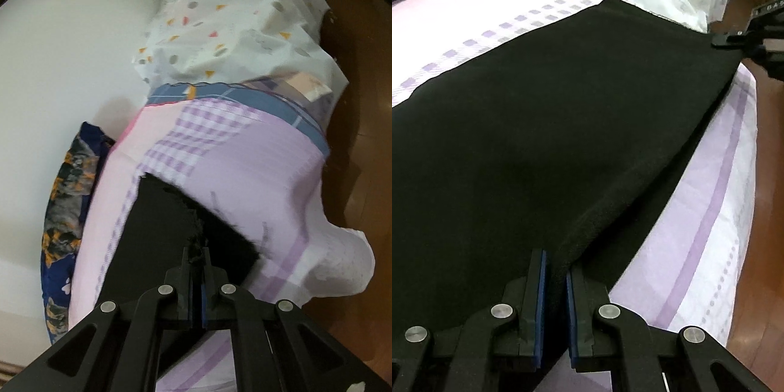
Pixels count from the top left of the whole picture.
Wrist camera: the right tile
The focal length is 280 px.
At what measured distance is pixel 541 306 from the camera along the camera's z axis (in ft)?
0.269

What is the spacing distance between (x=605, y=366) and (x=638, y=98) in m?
0.176

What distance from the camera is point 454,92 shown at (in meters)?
0.174

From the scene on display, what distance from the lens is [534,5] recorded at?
0.301 m

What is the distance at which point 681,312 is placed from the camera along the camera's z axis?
5.32 inches

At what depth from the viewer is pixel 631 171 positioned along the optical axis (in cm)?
15.4

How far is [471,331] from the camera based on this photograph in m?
0.065

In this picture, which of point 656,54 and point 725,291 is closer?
point 725,291

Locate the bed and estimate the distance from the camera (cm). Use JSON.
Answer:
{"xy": [696, 204], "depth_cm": 17.1}

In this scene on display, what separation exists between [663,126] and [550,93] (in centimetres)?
8.2

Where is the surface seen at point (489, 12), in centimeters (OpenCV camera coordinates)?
(-11.8, -23.1, 27.7)

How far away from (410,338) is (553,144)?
0.126 metres

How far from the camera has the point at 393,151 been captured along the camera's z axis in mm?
140

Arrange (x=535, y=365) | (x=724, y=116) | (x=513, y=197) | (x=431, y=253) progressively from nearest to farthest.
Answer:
1. (x=535, y=365)
2. (x=431, y=253)
3. (x=513, y=197)
4. (x=724, y=116)

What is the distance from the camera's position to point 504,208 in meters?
0.136

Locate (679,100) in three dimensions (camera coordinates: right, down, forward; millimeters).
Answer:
(72, -72, 197)

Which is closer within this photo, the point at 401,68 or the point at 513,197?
the point at 513,197

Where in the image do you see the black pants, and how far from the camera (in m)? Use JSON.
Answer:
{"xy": [462, 159], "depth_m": 0.145}

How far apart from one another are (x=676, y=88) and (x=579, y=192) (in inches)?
5.09
